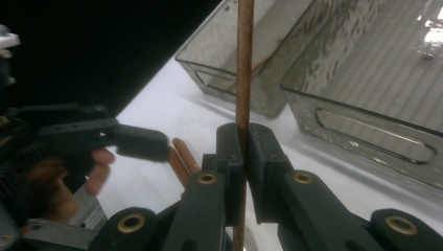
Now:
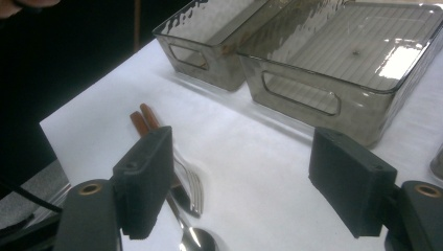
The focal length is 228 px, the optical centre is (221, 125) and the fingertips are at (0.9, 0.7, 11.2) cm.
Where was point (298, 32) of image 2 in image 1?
[346, 38]
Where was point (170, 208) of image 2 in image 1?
out of view
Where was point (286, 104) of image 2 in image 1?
[348, 142]
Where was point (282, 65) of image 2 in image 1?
[345, 106]
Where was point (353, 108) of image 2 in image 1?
out of view
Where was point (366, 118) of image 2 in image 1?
out of view
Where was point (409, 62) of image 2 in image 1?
out of view
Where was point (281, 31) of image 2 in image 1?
[328, 44]
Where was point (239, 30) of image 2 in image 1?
[278, 53]
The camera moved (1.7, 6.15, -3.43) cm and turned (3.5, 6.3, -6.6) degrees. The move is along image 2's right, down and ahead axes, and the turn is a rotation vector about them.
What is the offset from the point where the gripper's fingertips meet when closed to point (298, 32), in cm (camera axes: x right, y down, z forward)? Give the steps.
Match in image 1: (346, 38)
Lens distortion: small
With the camera's turn undone = (346, 38) rotated by (-3.5, -6.3, 6.6) degrees = (321, 70)
Disparity in y = 70 - 32 = 38 px
Pixels from centre = 70 - 125 = -55 px
Depth = (focal length × move down - pixels from centre × move ahead) / disparity = (228 × 6.15 - (-55) × (-3.43)) / 38 = (1402.2 - 188.65) / 38 = 1213.55 / 38 = 31.9 cm
Right of the camera = (x - centre x) × depth / focal length = (298 - 221) × 31.9 / 228 = 10.8 cm
Down from the camera = (y - centre y) × depth / focal length = (32 - 125) × 31.9 / 228 = -13.0 cm
From the fingertips = (right, down, depth) - fingertips = (10.8, -13.0, 31.9) - (0.9, 0.7, 11.2) = (9.9, -13.7, 20.7) cm
Between the fingers? no
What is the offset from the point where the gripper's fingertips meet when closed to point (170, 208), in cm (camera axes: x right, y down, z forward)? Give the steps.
Match in image 1: out of view, so can't triangulate
Estimated depth ≈ 23.6 cm
Right of the camera = (x - centre x) × depth / focal length = (170 - 221) × 23.6 / 228 = -5.3 cm
Down from the camera = (y - centre y) × depth / focal length = (208 - 125) × 23.6 / 228 = 8.6 cm
From the fingertips = (right, down, depth) - fingertips = (-5.3, 8.6, 23.6) - (0.9, 0.7, 11.2) = (-6.2, 7.9, 12.4) cm
Between the fingers? no
